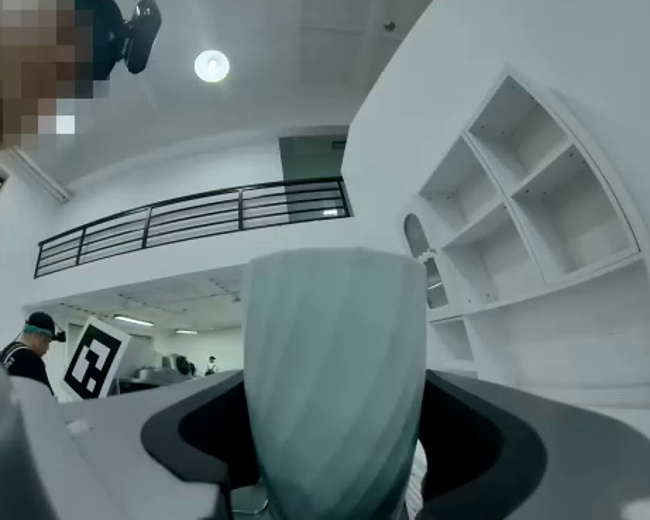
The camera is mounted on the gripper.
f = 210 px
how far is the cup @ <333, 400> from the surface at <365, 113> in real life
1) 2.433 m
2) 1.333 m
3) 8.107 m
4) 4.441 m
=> 1
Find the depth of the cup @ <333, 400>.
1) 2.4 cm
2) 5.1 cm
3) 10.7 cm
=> 2
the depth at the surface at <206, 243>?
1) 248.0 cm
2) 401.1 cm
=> 1
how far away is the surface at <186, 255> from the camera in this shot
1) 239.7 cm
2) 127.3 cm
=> 1
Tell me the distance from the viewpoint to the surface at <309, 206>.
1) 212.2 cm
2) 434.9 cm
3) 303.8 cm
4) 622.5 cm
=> 3
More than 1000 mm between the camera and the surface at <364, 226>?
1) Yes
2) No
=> 1
